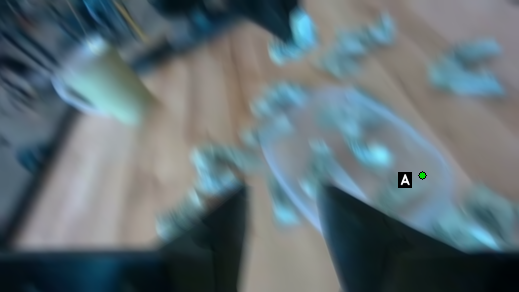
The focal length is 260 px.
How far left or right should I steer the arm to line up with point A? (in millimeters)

116 mm right to line up with point A.

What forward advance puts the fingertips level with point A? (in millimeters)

Close to 91 mm.

